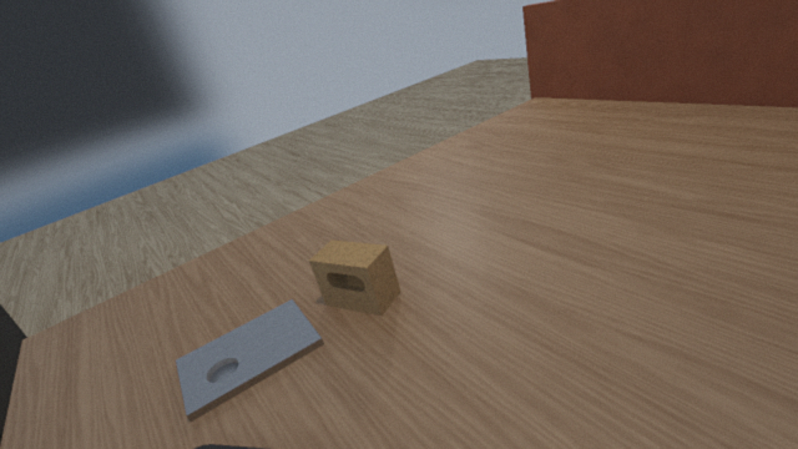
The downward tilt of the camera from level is 27 degrees.
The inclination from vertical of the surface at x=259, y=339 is 90 degrees.
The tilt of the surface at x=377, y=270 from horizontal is 90 degrees.
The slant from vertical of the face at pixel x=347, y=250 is 90 degrees.
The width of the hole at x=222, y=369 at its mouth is 3.3 cm.
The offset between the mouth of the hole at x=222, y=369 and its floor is 0.7 cm.
